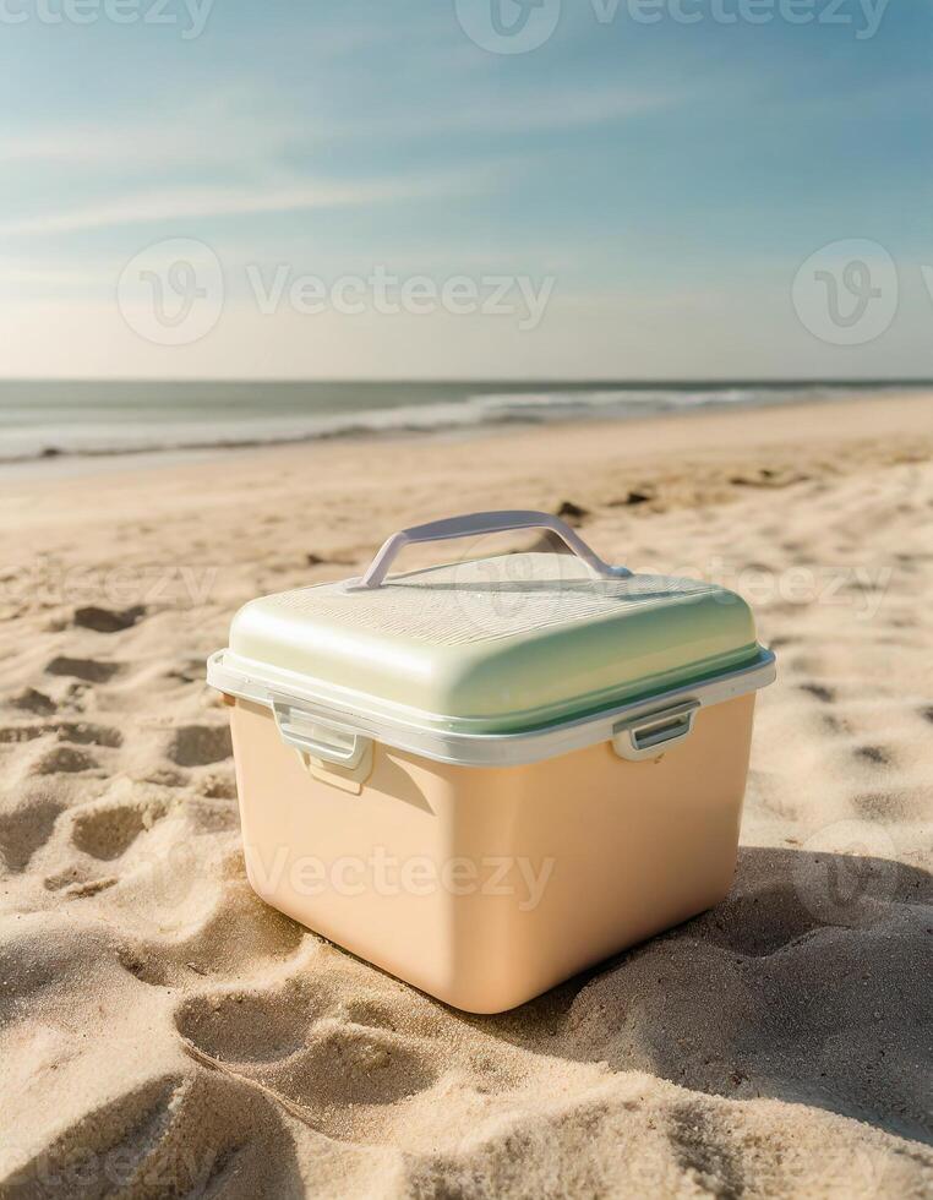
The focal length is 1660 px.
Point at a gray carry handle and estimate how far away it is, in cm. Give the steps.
Location: (483, 527)
Opposite edges: (382, 544), (627, 568)
Size in pixels = sqrt((627 - 382)^2 + (568 - 544)^2) = 246 px
Real size ≈ 17.9 cm
Depth = focal length * real size / size in pixels = 1660 * 17.9 / 246 = 120.8 cm
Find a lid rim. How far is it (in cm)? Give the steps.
Location: (481, 743)
Opposite edges: (207, 680), (765, 685)
Size in pixels = sqrt((765 - 207)^2 + (685 - 680)^2) = 558 px
Real size ≈ 36.6 cm
Depth = focal length * real size / size in pixels = 1660 * 36.6 / 558 = 108.9 cm
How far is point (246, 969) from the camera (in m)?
1.211
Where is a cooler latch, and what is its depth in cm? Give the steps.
Location: (320, 736)
Opposite edges: (272, 709), (364, 757)
Size in pixels = sqrt((364 - 272)^2 + (757 - 709)^2) = 104 px
Real size ≈ 7.2 cm
Depth = focal length * real size / size in pixels = 1660 * 7.2 / 104 = 114.9 cm
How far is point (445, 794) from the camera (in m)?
1.077
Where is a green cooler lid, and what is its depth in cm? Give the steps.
Location: (498, 633)
Opposite edges: (230, 637), (752, 630)
Size in pixels = sqrt((752 - 230)^2 + (637 - 630)^2) = 522 px
Real size ≈ 35.9 cm
Depth = focal length * real size / size in pixels = 1660 * 35.9 / 522 = 114.2 cm
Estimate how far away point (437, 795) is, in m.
1.082
